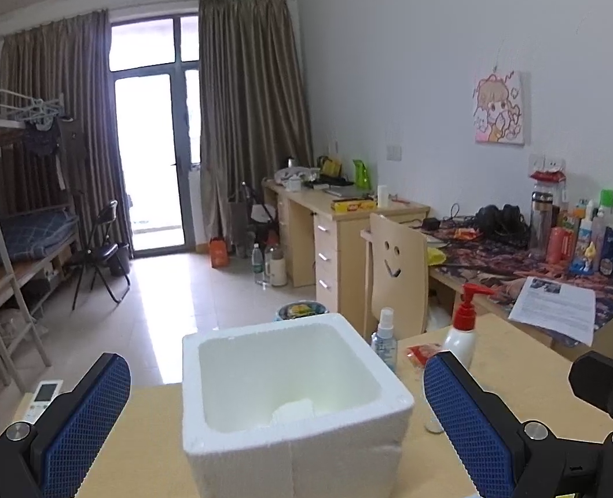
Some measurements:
Where along the depth axis is the foam box located at (297, 450), counting from the camera?
Answer: 0.23 m
depth of the point at (19, 116)
Answer: 2.07 m
